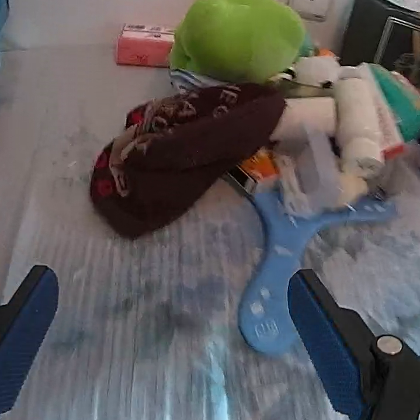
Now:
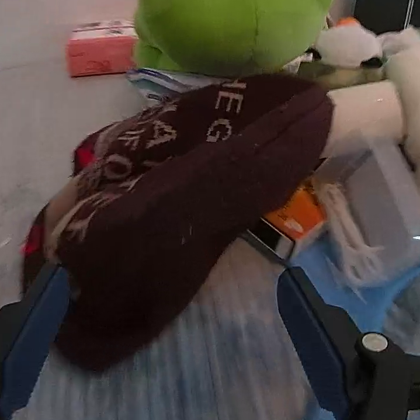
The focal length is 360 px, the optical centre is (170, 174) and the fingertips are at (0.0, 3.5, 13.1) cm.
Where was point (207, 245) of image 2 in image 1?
[203, 178]
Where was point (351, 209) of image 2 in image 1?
[296, 171]
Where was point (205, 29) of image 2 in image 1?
[220, 52]
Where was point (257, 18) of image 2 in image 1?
[252, 51]
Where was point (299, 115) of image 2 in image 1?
[263, 109]
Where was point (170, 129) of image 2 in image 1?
[192, 107]
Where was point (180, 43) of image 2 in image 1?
[204, 58]
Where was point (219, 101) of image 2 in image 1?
[222, 95]
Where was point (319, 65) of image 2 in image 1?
[292, 81]
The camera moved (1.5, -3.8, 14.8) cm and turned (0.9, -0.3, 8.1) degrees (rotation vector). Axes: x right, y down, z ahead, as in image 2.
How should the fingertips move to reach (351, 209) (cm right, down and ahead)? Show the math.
Same point in image 1: (296, 171)
Lens distortion: too large to triangulate
Estimated depth ≈ 21.4 cm
Right of the camera ≈ 11.9 cm
Down from the camera ≈ 2.3 cm
Offset = (right, down, depth) - fingertips = (11.9, 2.3, 21.4) - (0.0, 3.5, 13.1) = (11.9, -1.2, 8.3) cm
If I closed now, would that point be between the fingertips? no
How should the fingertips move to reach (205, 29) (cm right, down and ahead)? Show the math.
Same point in image 1: (220, 52)
Lens distortion: too large to triangulate
Estimated depth ≈ 19.4 cm
Right of the camera ≈ 2.0 cm
Down from the camera ≈ -8.3 cm
Offset = (right, down, depth) - fingertips = (2.0, -8.3, 19.4) - (0.0, 3.5, 13.1) = (2.0, -11.8, 6.3) cm
If I closed now, would that point be between the fingertips? no
